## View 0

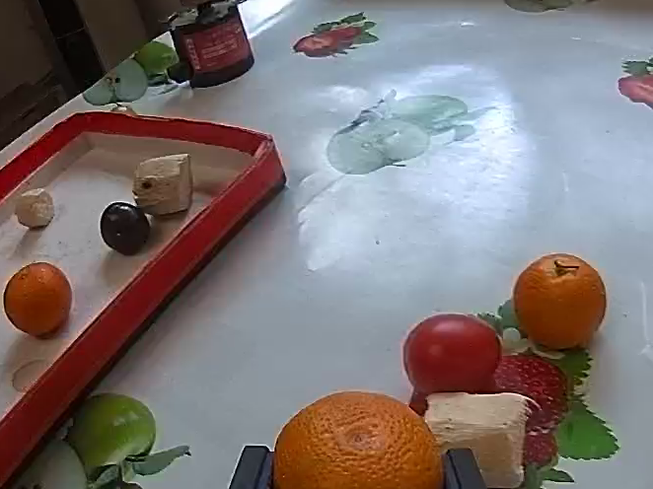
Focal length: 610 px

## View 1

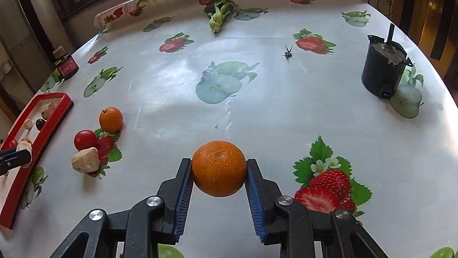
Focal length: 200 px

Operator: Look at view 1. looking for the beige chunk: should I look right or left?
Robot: left
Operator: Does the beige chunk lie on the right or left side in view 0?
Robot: left
